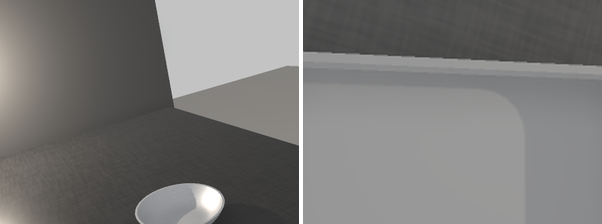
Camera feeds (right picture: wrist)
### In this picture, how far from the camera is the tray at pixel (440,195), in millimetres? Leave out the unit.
356

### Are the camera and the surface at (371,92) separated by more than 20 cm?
Yes.

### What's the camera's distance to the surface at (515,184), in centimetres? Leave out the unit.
36.8

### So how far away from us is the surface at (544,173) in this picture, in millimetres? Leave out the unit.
373

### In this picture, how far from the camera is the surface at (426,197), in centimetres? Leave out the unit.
35.4

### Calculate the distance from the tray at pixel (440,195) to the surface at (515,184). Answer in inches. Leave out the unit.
2.3

